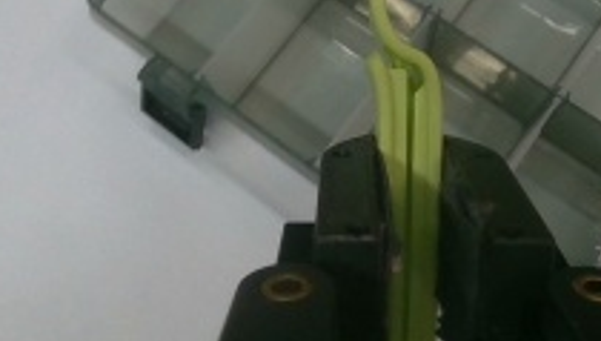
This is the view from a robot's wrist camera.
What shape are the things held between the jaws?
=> They are long, thin strips, with one bending near the top.
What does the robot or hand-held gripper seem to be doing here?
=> Gripping thin strips near a compartment box
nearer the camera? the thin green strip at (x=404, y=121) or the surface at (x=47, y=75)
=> thin green strip at (x=404, y=121)
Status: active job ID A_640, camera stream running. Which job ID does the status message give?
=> A_640
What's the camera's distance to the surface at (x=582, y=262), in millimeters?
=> 216
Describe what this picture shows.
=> A black gripper holds yellow-green strips in front of a see-through grey box with compartments, on a pale surface.
